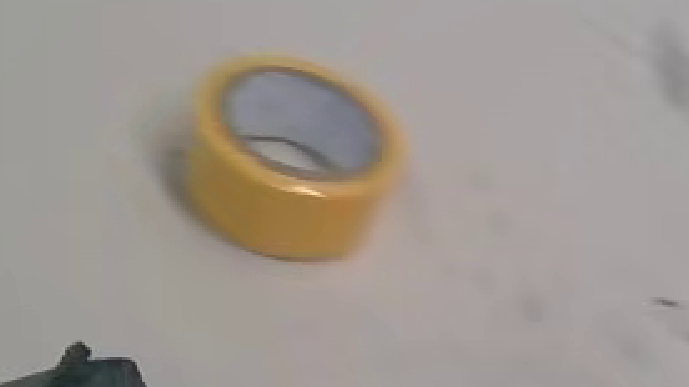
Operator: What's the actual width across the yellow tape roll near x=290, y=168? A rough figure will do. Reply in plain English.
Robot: To fit around the yellow tape roll near x=290, y=168, the fingers should spread 4 centimetres.
